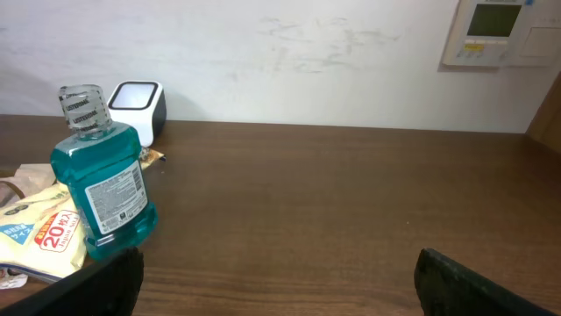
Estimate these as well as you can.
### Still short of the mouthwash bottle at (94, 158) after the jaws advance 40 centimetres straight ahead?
no

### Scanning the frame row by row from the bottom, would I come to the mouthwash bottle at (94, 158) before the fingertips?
no

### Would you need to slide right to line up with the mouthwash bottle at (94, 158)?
no

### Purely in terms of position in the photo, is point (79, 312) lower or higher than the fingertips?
lower

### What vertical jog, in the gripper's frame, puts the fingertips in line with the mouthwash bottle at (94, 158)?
down: 3.2 centimetres

